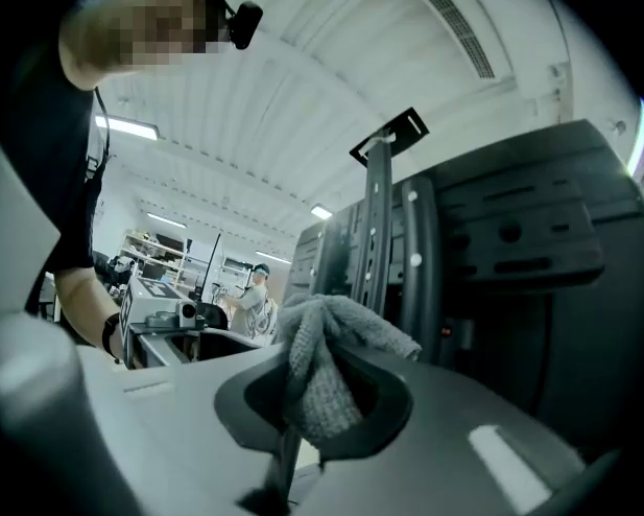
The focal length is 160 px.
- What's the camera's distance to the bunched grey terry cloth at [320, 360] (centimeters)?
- 7.8 cm
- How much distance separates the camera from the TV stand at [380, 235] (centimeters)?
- 28.4 cm
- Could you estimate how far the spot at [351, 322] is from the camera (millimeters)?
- 94 mm
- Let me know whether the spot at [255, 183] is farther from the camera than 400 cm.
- nope
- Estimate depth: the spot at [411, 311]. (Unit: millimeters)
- 157 mm
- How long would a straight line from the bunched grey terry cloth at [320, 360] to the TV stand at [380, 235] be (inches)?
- 10.0 in
